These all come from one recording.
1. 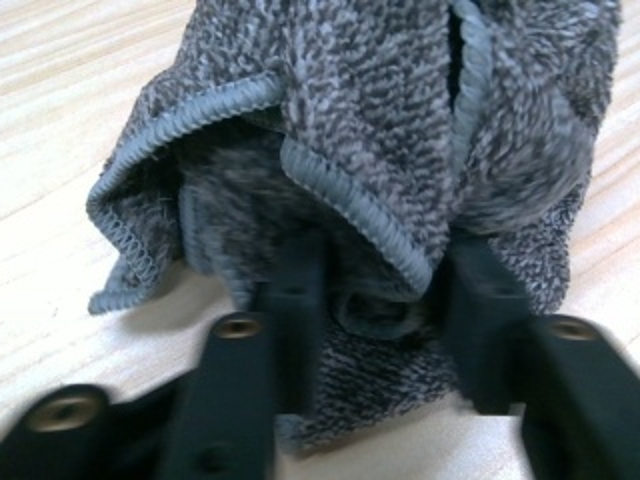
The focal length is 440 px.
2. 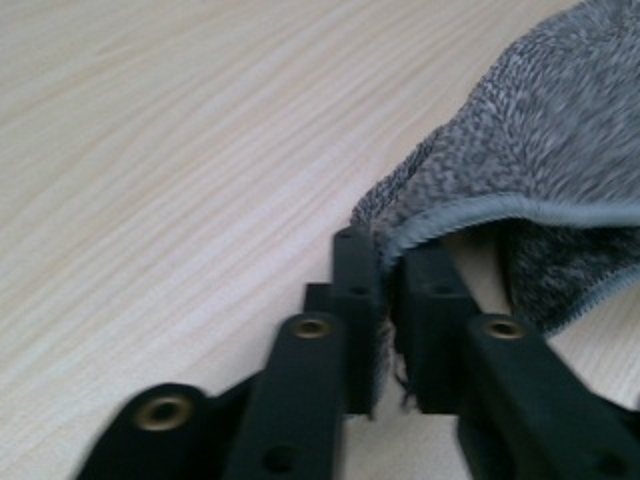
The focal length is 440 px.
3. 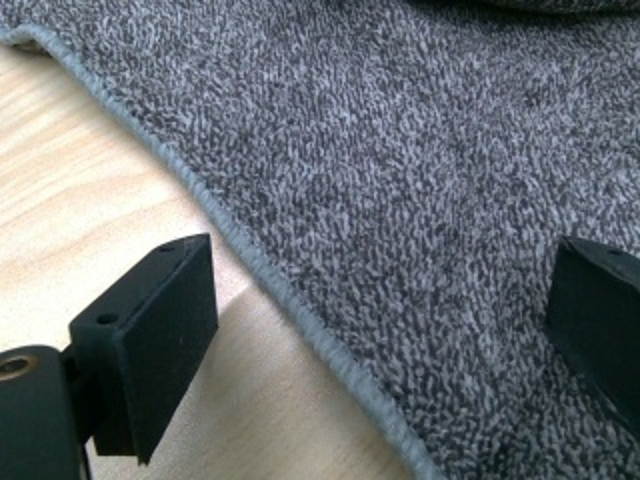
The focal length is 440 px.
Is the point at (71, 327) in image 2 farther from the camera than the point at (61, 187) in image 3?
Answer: Yes.
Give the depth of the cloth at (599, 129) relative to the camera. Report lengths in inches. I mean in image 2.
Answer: 4 inches.
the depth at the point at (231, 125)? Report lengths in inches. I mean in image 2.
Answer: 8 inches.
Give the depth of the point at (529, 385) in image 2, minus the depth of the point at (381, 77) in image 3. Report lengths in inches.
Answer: -3 inches.
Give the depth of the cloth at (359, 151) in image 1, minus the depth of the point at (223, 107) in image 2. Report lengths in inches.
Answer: -6 inches.
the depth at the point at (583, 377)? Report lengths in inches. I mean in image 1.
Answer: 2 inches.
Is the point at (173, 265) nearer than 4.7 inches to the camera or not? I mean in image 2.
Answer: No.
